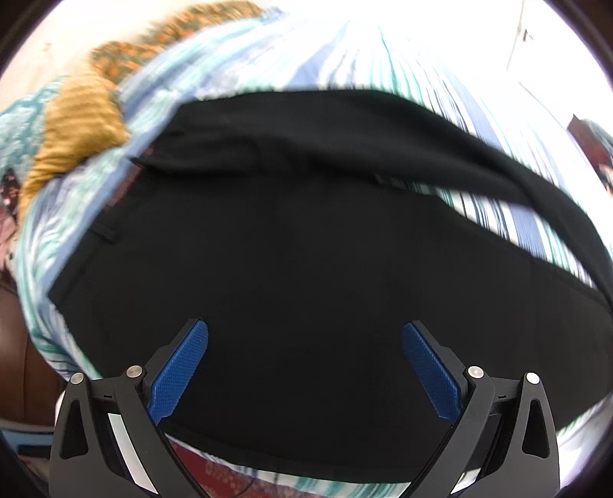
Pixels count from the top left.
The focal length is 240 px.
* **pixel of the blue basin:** not in this picture
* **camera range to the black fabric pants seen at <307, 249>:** 15.6cm
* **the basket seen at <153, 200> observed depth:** can't see any basket
